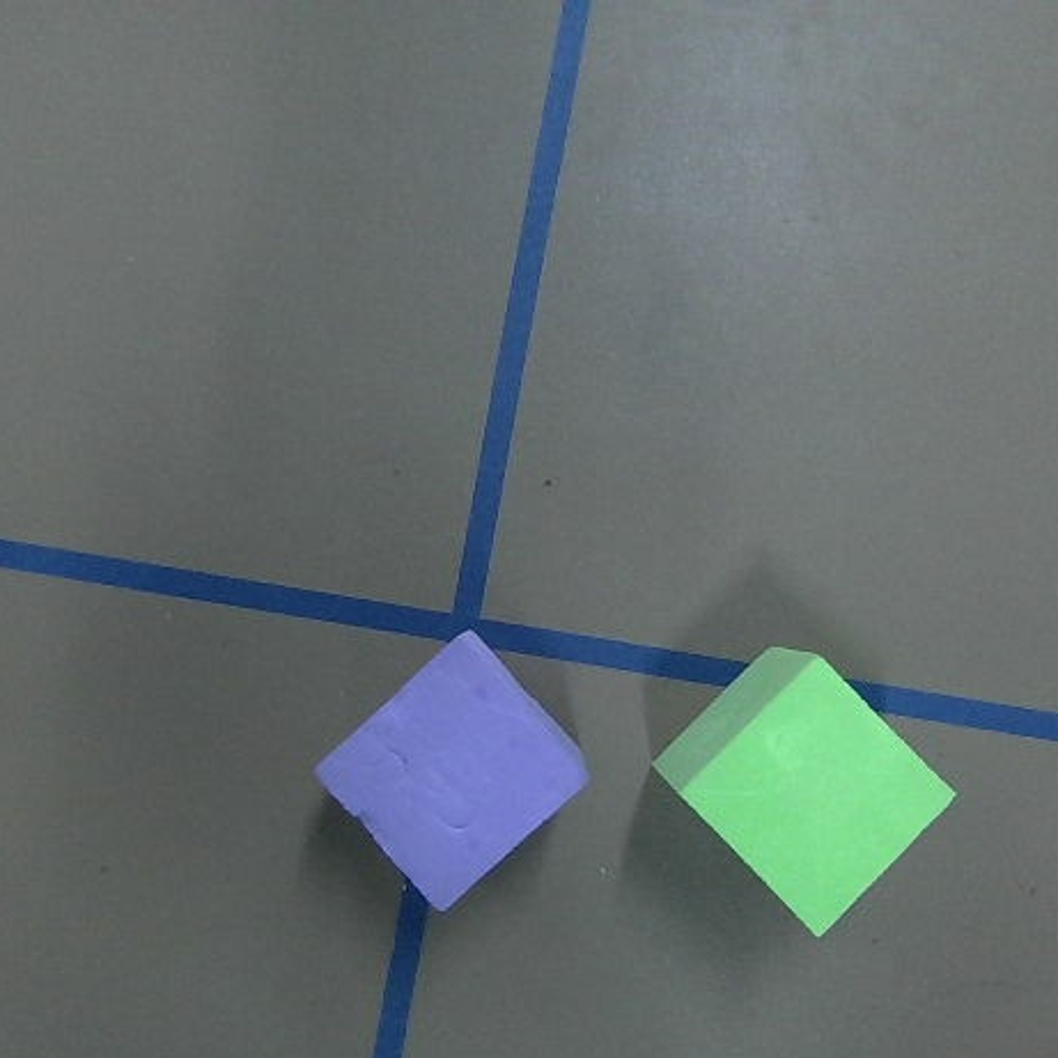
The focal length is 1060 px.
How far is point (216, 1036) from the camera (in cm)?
37.0
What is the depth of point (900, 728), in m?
0.38
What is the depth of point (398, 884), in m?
0.37
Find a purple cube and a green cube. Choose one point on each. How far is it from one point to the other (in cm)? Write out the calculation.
Purple cube: at (457, 767), depth: about 31.8 cm
Green cube: at (788, 763), depth: about 31.8 cm
Gap in the image plane: about 9.9 cm
Depth gap = 31.8 - 31.8 = 0.0 cm
Distance = sqrt(gap in the image plane^2 + depth gap^2) = sqrt(9.9^2 + 0.0^2) = 9.9 cm
